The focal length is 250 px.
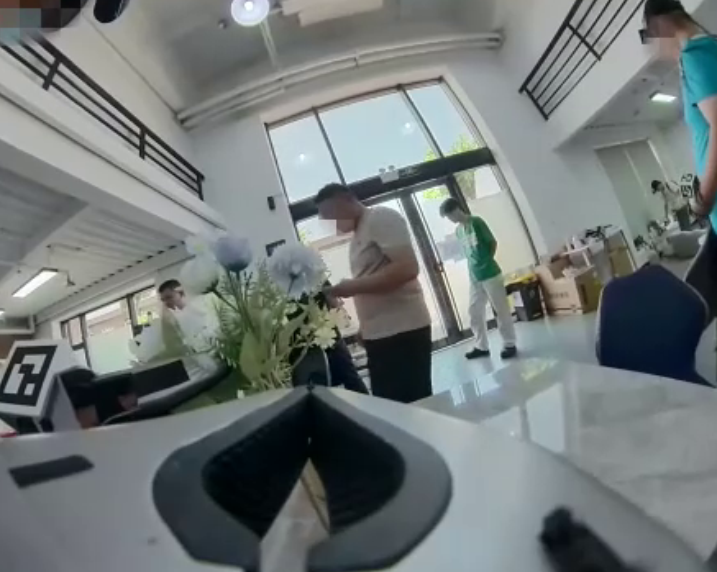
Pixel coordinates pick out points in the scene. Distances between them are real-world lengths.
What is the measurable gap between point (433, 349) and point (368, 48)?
4914mm

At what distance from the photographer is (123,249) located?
2.53 m

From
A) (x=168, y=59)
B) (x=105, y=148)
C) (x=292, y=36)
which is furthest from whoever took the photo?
(x=292, y=36)

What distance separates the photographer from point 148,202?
1.72 m

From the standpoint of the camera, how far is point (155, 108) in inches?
91.95

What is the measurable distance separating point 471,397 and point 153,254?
4.37 meters

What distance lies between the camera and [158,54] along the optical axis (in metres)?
2.01

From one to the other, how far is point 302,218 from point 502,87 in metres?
4.52

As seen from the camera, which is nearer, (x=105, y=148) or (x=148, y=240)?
(x=105, y=148)

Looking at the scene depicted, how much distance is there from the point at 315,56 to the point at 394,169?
249.8cm

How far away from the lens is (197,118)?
3.06 m

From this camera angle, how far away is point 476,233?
100.48 inches

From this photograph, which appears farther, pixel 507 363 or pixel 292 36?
pixel 292 36

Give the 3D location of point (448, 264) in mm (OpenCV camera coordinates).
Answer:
(1344, -303, 3664)

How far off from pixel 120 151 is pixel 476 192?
467.4 centimetres

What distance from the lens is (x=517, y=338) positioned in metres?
2.94

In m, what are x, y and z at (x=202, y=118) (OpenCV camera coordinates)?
(-2.540, -2.840, 3.097)

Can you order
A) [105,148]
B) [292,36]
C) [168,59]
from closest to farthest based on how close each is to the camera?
[105,148] < [168,59] < [292,36]

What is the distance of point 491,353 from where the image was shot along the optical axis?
9.139 feet

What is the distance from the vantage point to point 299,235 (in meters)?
3.55

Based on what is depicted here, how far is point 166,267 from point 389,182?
12.348 feet

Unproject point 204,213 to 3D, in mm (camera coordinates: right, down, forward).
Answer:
(-1957, -920, 2689)

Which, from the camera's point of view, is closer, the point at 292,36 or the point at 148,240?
the point at 148,240
